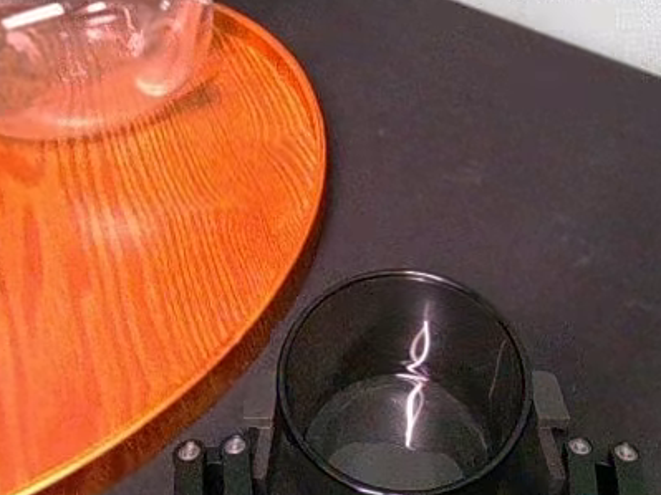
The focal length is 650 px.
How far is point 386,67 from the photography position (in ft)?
1.195

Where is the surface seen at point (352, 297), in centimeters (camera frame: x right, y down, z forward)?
(0.7, 1.4, 19.1)

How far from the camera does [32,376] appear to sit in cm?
24.2

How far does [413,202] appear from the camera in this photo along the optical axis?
29.4cm

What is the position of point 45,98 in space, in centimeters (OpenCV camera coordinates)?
(-12.7, -6.7, 29.7)

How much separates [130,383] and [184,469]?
91 millimetres

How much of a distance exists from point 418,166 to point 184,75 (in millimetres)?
117

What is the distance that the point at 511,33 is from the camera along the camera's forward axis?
1.254ft

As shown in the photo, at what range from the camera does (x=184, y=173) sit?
0.307 metres

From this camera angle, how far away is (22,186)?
306mm

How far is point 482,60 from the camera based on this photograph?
0.365m

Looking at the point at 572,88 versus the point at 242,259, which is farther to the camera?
the point at 572,88

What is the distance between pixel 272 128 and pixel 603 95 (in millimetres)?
180

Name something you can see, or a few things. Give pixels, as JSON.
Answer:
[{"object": "glass", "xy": [406, 373]}]

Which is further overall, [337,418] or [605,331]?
[605,331]

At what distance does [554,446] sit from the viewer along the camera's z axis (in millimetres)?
160

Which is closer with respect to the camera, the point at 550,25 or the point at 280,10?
the point at 550,25

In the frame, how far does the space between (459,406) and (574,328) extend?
70 mm
